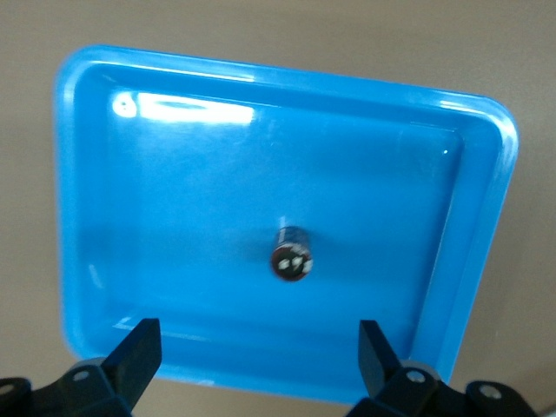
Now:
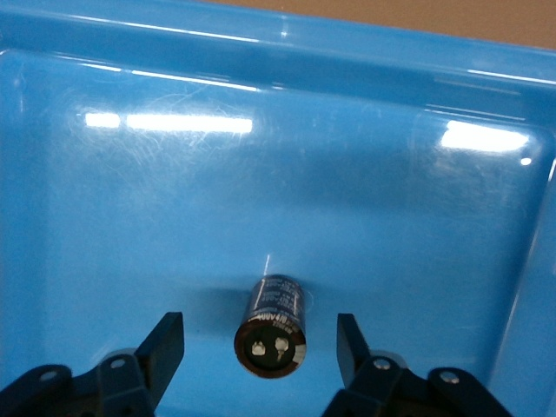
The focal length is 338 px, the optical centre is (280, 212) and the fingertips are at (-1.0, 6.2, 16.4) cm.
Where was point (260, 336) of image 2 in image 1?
[284, 257]
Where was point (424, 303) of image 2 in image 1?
[385, 243]
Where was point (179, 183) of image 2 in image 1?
[229, 168]
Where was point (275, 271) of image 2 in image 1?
[290, 224]
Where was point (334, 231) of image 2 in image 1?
[328, 196]
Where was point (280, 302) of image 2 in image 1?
[295, 239]
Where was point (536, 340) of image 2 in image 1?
[452, 264]
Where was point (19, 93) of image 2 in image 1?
[123, 111]
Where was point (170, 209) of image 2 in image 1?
[222, 185]
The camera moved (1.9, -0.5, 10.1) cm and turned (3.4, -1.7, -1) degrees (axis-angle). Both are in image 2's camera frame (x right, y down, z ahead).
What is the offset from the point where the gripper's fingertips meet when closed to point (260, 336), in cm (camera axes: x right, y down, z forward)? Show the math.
In image 1: (284, 257)
Lens distortion: small
With the camera's turn undone = (284, 257) rotated by (-3.4, 1.7, 1) degrees = (293, 278)
Disparity in y = 278 - 336 = -58 px
Pixels from centre = 278 - 212 = 66 px
Depth = (focal length * move down - pixels from centre * move ahead) / disparity = (338 * (-0.5) - 66 * 10.1) / (-58) = (-169 - 666.6) / (-58) = -835.6 / (-58) = 14.4 cm
Right of the camera = (x - centre x) * depth / focal length = (260 - 280) * 14.4 / 338 = -0.9 cm
Down from the camera = (y - centre y) * depth / focal length = (336 - 212) * 14.4 / 338 = 5.3 cm
From the fingertips = (right, down, depth) - fingertips = (-0.9, 5.3, 14.4) - (-1.0, 6.2, 16.4) = (0.1, -0.9, -2.0) cm
Is that point where the fingertips would close? maybe
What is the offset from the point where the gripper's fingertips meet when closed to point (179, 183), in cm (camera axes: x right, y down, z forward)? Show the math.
In image 1: (229, 168)
Lens distortion: small
With the camera's turn undone = (229, 168) rotated by (-3.4, 1.7, 1) degrees = (240, 188)
Disparity in x = 240 - 179 = 61 px
Pixels from centre = 240 - 280 = -40 px
Depth = (focal length * move right - pixels from centre * move ahead) / disparity = (338 * 1.9 - (-40) * 10.1) / 61 = (642.2 - (-404)) / 61 = 1046.2 / 61 = 17.2 cm
Right of the camera = (x - centre x) * depth / focal length = (179 - 280) * 17.2 / 338 = -5.1 cm
Down from the camera = (y - centre y) * depth / focal length = (183 - 212) * 17.2 / 338 = -1.5 cm
From the fingertips = (right, down, depth) - fingertips = (-5.1, -1.5, 17.2) - (-1.0, 6.2, 16.4) = (-4.1, -7.7, 0.8) cm
Is that point where the fingertips would close? no
